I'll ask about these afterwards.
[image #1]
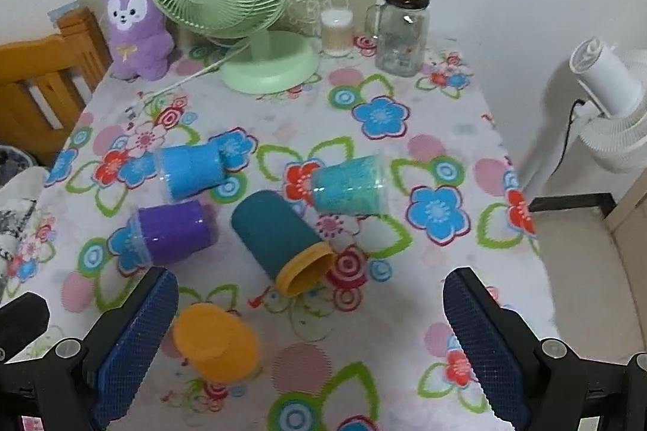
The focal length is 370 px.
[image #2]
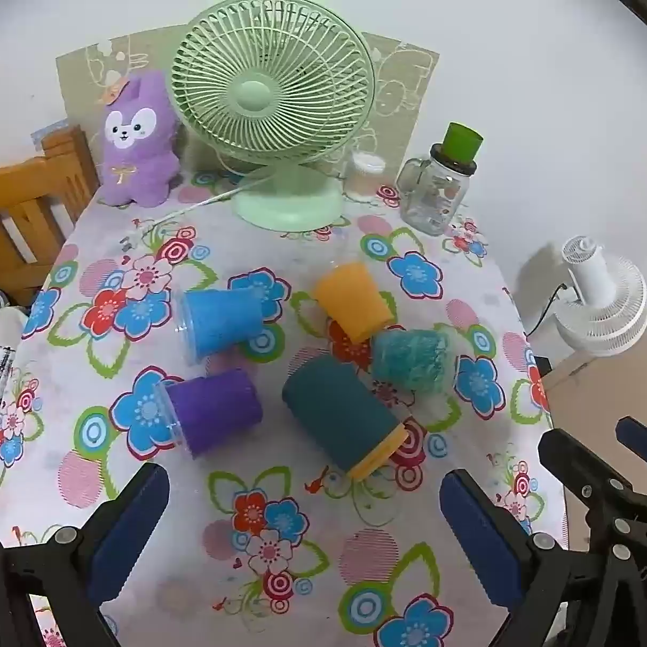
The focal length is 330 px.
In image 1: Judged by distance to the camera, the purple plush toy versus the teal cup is farther.
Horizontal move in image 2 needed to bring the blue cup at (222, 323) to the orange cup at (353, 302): right.
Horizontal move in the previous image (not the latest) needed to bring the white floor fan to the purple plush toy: left.
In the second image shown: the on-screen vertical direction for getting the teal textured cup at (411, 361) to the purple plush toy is up
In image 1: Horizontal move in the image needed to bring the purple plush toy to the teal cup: right.
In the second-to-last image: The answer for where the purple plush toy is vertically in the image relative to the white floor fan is up.
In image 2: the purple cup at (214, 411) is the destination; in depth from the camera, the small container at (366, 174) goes closer
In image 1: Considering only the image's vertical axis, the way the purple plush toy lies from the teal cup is up.
